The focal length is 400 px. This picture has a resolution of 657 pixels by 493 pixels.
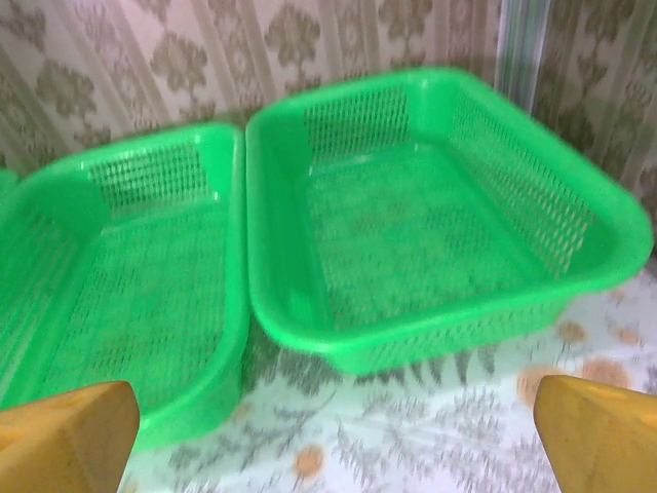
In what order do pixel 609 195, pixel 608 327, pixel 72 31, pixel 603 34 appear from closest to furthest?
pixel 609 195, pixel 608 327, pixel 603 34, pixel 72 31

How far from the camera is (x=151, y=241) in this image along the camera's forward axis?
0.482m

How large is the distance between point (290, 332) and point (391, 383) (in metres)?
0.114

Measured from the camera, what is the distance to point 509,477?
0.810 feet

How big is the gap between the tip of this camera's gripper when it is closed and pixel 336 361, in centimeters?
19.6

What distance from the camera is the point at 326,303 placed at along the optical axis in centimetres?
36.8

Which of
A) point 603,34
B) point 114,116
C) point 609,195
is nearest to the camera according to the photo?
point 609,195

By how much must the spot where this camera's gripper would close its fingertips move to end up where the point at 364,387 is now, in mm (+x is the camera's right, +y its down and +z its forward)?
(24, 72, 213)

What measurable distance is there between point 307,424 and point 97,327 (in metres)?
0.242

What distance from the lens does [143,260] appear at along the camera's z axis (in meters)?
0.460

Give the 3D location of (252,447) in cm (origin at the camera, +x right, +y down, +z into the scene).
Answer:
(-5.7, 14.5, 28.7)

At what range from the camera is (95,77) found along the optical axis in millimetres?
476

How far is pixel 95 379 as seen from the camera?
347 mm

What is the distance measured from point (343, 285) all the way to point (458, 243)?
4.77 inches

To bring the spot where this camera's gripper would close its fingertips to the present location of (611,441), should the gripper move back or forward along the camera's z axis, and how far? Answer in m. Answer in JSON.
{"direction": "back", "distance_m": 0.023}

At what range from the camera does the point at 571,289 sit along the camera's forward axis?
0.749ft

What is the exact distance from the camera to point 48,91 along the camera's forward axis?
18.80 inches

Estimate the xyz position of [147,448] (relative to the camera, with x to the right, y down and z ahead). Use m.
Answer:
(-0.131, 0.143, 0.282)

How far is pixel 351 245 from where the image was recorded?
41.9 centimetres

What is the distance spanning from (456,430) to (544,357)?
0.090 meters

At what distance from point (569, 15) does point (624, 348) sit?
0.369m

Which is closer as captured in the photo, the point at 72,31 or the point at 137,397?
the point at 137,397

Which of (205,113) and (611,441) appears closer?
(611,441)

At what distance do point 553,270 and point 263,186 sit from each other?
0.261 meters

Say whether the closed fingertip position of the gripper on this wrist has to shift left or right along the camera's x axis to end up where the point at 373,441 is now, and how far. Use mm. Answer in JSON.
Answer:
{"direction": "right", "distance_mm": 28}

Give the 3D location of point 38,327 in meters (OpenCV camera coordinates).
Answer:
(-0.288, 0.079, 0.390)

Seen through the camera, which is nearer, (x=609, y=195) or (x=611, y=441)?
(x=611, y=441)
